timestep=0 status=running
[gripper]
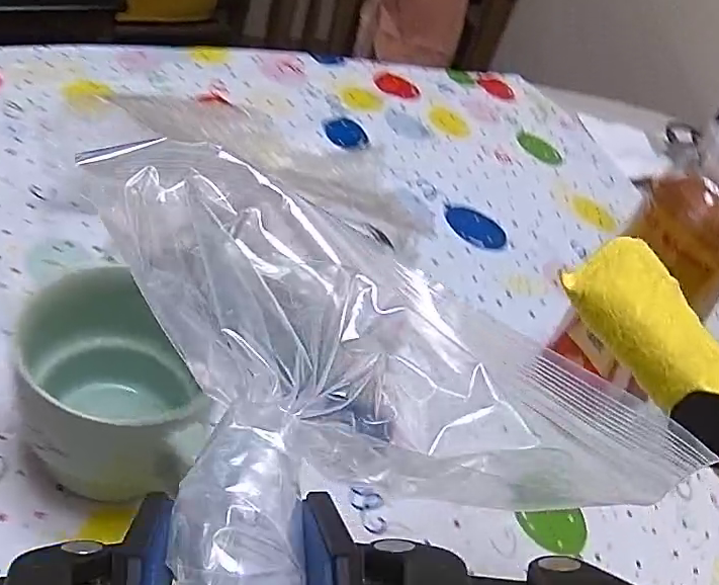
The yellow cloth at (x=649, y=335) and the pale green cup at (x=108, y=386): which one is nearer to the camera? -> From the camera's viewpoint, the closer of the yellow cloth at (x=649, y=335) and the pale green cup at (x=108, y=386) is the yellow cloth.
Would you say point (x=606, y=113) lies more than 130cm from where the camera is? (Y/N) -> N
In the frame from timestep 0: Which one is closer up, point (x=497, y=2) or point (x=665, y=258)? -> Between point (x=497, y=2) and point (x=665, y=258), the one that comes first in depth is point (x=665, y=258).
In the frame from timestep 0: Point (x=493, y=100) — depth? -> In camera coordinates, point (x=493, y=100) has a depth of 72cm.
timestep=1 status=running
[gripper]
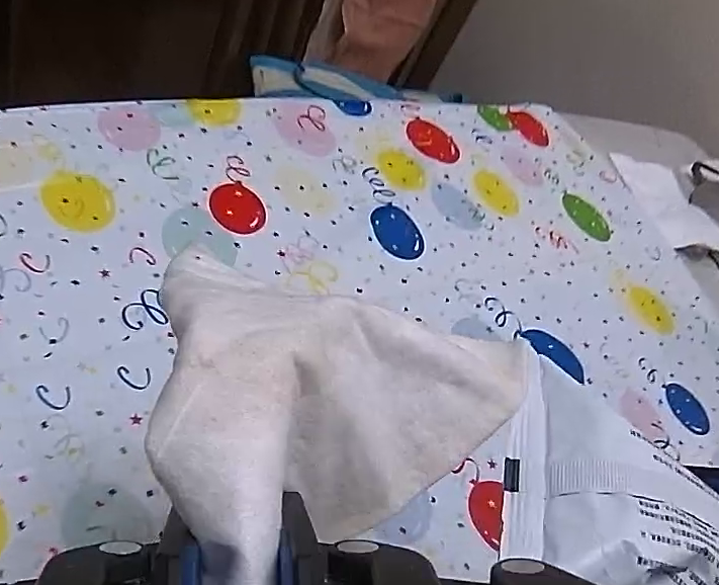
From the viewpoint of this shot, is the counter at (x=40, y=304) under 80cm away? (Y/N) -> Y
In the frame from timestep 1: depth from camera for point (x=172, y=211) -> In camera coordinates, point (x=172, y=211) has a depth of 42cm.
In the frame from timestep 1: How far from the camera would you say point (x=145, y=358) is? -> Seen from the camera, point (x=145, y=358) lies at a depth of 35cm.
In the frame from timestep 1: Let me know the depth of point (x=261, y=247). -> In camera coordinates, point (x=261, y=247) has a depth of 43cm.
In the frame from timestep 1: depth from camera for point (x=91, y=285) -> Judging by eye, point (x=91, y=285) is 37cm from the camera.
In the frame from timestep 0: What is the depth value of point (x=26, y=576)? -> The camera is separated from point (x=26, y=576) by 8cm.
